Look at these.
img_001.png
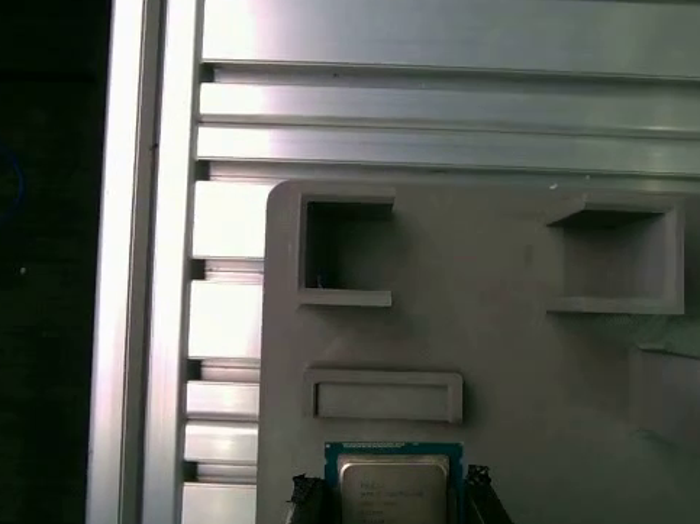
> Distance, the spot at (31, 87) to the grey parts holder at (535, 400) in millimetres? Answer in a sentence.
It's about 1202 mm.
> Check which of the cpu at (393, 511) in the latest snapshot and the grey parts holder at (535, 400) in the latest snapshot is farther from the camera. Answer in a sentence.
That's the grey parts holder.
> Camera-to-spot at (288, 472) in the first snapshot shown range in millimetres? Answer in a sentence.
Its depth is about 216 mm.
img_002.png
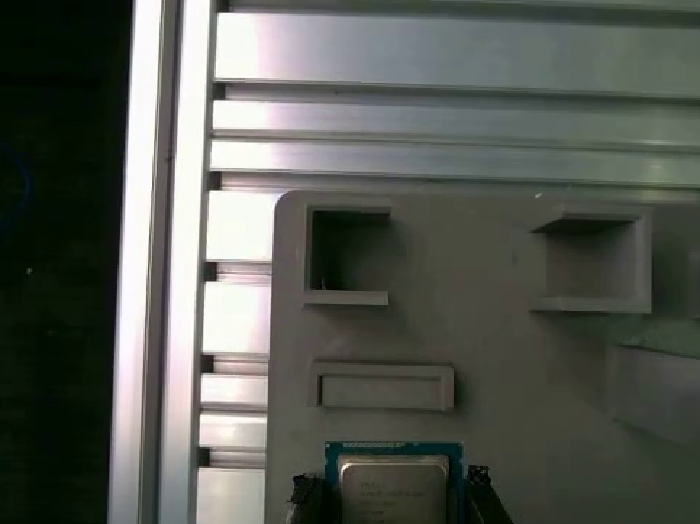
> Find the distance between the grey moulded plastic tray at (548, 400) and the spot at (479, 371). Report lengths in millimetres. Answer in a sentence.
It's about 31 mm.
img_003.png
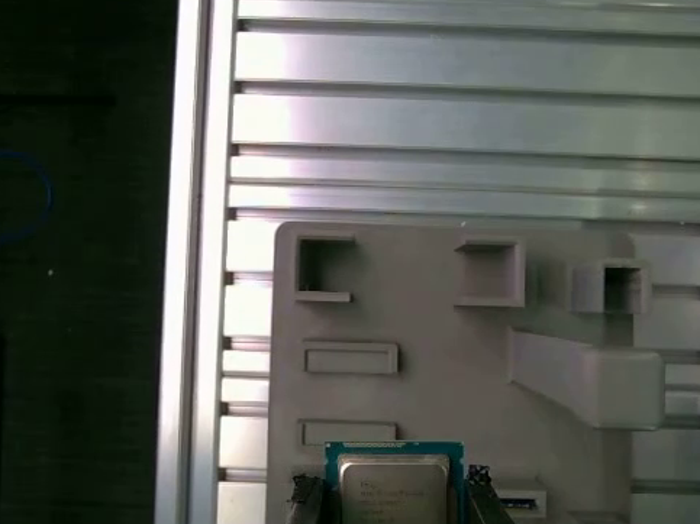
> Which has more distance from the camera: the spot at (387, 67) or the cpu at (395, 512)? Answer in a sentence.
The spot at (387, 67) sits farther back.
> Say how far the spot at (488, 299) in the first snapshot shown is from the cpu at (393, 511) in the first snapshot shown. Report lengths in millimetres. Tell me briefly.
About 100 mm.
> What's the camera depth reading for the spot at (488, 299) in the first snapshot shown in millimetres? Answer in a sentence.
That's 219 mm.
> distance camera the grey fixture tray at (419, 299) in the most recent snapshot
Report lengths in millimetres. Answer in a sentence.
I'd estimate 344 mm.
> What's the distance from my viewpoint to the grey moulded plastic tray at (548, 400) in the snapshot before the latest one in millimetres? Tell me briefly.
Roughly 236 mm from the viewpoint.
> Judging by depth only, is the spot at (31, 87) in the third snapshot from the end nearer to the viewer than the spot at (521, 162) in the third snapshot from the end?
Nope.
